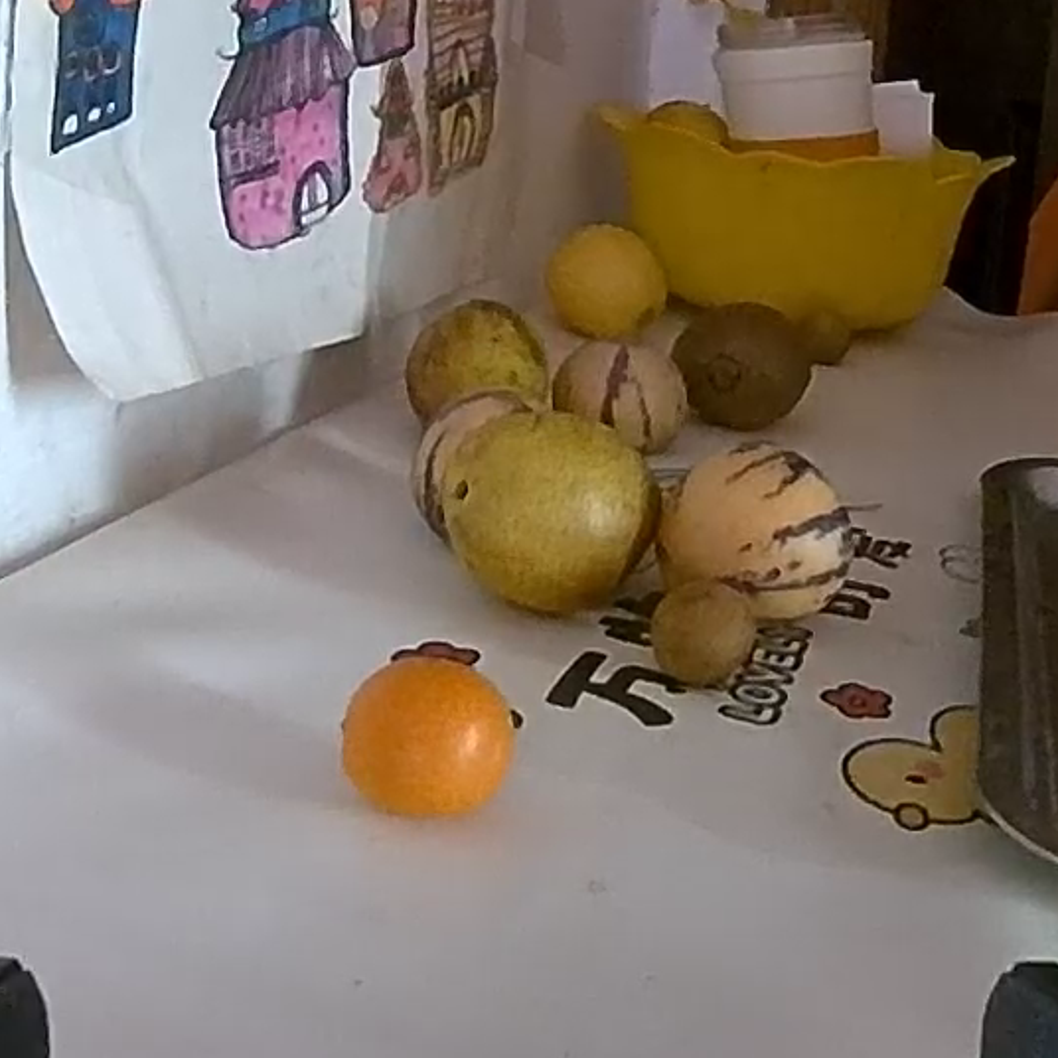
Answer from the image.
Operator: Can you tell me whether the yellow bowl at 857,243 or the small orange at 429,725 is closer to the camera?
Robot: The small orange.
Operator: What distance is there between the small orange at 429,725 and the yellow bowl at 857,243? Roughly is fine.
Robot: ~0.48 m.
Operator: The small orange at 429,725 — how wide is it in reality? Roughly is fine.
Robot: ~0.04 m.
